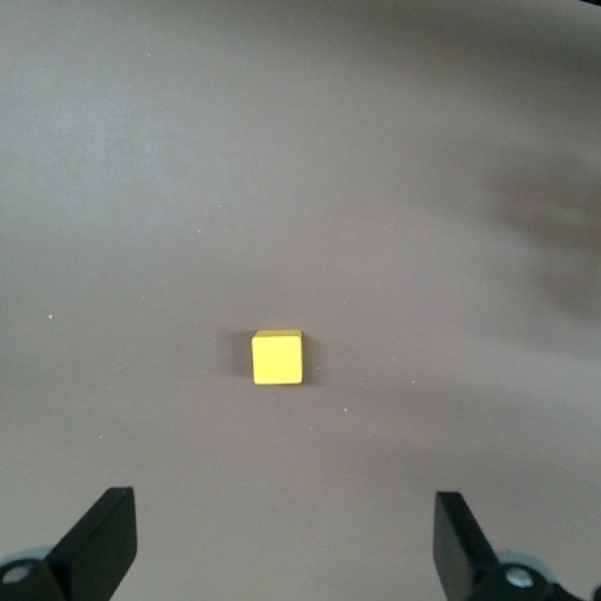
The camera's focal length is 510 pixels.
How wide is the block, for grasping purposes?
1) 4.8 cm
2) 17.8 cm
3) 9.3 cm
Answer:
1
camera to the block distance pls
1) 11.3 cm
2) 52.2 cm
3) 5.3 cm
4) 24.3 cm
Answer:
2
